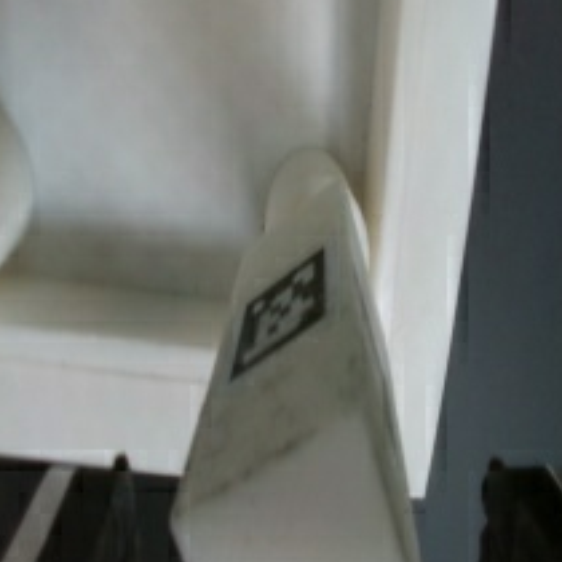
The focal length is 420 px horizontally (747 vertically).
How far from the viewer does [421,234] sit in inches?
5.21

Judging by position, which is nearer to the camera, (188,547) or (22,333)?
(188,547)

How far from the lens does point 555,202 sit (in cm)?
16.3

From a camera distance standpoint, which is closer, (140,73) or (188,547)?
(188,547)

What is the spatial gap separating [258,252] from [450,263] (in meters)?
0.062

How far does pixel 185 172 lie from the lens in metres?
0.152

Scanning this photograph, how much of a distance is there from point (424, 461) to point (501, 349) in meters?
0.050

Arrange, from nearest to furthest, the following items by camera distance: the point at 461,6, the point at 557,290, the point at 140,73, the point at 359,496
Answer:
the point at 359,496
the point at 461,6
the point at 140,73
the point at 557,290

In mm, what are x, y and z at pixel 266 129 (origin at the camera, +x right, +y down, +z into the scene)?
(-5, -30, 150)

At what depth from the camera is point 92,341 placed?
0.136 m

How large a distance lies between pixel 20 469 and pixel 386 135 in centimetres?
15.9

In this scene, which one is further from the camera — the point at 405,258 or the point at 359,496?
the point at 405,258

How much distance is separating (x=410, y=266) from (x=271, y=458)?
0.087 m

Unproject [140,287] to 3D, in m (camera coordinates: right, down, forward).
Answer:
(-0.053, 0.001, 0.159)

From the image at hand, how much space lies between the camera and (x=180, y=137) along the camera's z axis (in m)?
0.150

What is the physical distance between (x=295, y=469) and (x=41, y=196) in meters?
0.131

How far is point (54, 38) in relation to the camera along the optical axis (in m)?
0.141

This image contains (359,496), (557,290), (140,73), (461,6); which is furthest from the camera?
(557,290)

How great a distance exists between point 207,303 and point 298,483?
10.4 centimetres

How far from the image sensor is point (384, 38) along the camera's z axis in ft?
0.448

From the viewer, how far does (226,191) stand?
15.4cm

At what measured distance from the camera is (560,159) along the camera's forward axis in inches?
6.29

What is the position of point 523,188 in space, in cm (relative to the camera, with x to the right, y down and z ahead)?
(9.2, -2.0, 16.1)
